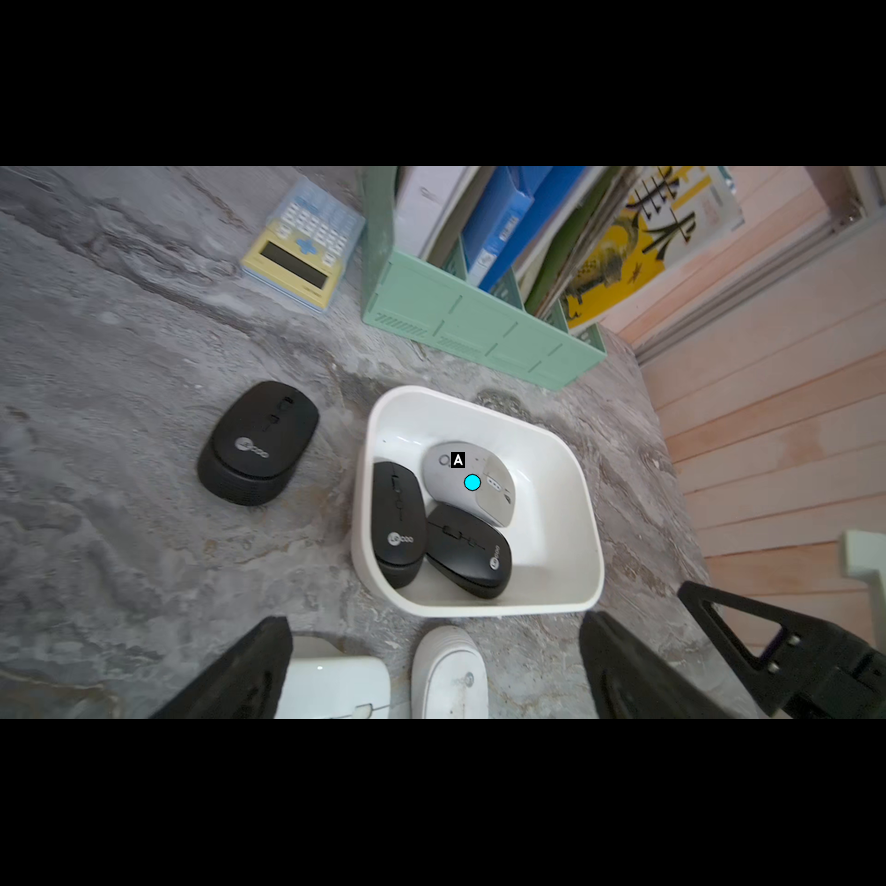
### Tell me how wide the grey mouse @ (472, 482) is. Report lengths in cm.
6.3cm.

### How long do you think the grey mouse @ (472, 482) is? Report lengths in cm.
10.1cm.

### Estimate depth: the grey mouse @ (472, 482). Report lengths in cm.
28.9cm.

